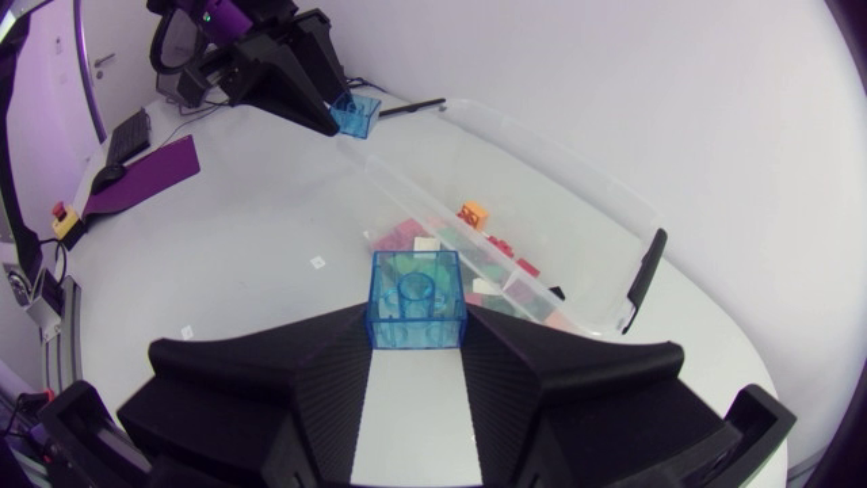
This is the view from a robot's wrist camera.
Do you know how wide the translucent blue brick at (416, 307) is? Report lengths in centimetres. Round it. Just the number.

3

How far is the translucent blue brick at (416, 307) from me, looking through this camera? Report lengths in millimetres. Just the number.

102

